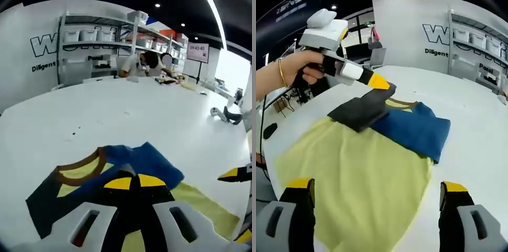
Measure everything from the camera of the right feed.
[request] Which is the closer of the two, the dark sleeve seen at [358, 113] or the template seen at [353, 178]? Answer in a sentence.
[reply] The template is closest.
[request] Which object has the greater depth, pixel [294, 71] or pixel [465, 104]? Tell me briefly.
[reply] pixel [465, 104]
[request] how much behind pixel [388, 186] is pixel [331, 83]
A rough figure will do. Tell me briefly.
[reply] Estimated 76 inches.
